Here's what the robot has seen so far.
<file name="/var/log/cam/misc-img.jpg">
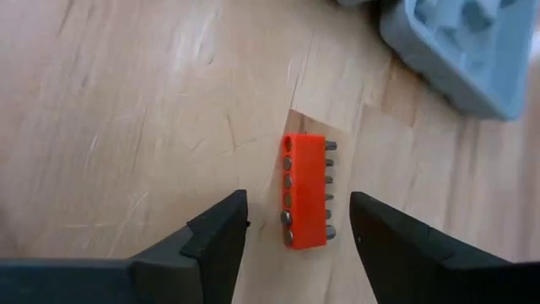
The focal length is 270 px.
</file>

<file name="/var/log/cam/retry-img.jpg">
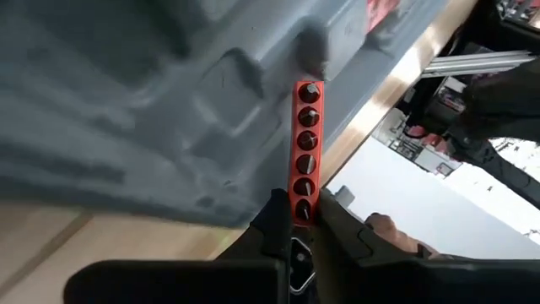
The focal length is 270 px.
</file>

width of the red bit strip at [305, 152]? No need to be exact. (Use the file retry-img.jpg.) about 1 cm
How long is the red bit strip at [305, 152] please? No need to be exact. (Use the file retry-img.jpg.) about 5 cm
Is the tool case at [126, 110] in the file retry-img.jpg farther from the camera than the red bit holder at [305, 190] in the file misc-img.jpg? no
